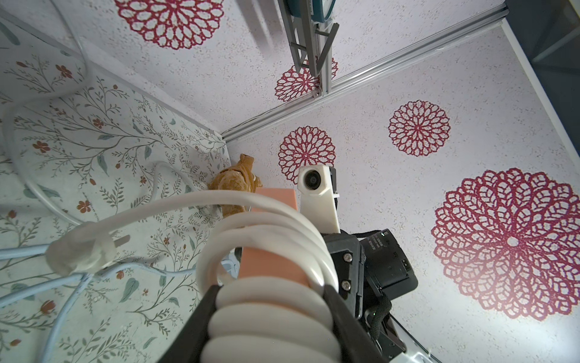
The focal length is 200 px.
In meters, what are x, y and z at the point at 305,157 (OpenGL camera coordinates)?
(0.109, 0.078, -0.744)

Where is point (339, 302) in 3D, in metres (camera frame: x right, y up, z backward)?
(0.025, -0.044, -0.078)

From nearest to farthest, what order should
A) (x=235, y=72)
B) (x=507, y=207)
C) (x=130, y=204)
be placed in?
(x=130, y=204) < (x=235, y=72) < (x=507, y=207)

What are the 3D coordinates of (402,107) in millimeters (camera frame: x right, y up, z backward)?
(422, 225, -672)

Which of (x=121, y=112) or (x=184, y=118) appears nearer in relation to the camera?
(x=121, y=112)

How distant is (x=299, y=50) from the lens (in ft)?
1.269

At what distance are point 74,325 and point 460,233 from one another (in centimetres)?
85.8

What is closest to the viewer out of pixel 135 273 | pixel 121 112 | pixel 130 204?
pixel 135 273

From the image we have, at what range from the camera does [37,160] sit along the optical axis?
23.5cm

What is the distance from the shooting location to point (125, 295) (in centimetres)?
27.7

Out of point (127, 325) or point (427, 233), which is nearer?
point (127, 325)

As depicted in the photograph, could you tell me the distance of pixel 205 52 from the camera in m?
0.447

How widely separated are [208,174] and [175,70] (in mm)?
248

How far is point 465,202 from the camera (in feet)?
1.983

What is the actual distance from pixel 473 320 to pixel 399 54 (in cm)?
77.0

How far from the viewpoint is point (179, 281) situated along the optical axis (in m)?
0.366

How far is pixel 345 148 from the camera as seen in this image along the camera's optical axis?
71.1 cm

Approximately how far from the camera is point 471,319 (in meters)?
0.576

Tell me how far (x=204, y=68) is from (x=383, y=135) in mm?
577

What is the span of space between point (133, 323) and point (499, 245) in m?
0.881

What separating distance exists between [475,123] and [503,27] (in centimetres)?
28.3

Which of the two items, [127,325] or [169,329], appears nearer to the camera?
[127,325]

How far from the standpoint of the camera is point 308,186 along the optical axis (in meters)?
0.222
